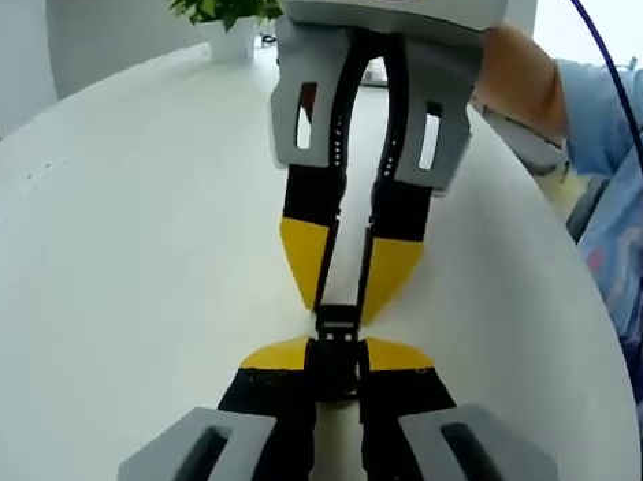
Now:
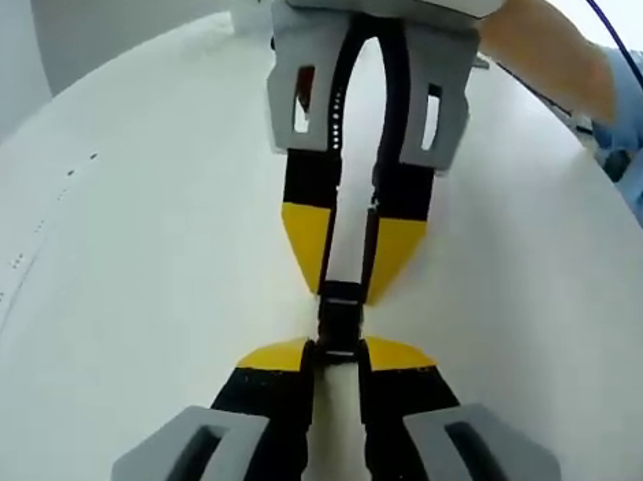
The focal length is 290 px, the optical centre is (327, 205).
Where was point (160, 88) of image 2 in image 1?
[121, 112]
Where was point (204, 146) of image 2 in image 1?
[118, 167]
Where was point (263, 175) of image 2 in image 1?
[141, 194]
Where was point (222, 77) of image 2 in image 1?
[169, 105]
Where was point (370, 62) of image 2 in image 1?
hidden
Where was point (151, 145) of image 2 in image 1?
[87, 163]
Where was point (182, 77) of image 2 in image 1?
[141, 103]
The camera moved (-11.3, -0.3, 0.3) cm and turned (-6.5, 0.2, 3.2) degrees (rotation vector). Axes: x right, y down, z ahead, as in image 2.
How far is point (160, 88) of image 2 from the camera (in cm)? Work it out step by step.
Same point in image 1: (121, 112)
Lens distortion: too large to triangulate
Estimated depth: about 36.6 cm
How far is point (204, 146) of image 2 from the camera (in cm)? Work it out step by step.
Same point in image 1: (118, 167)
Lens distortion: too large to triangulate
Estimated depth: about 23.3 cm
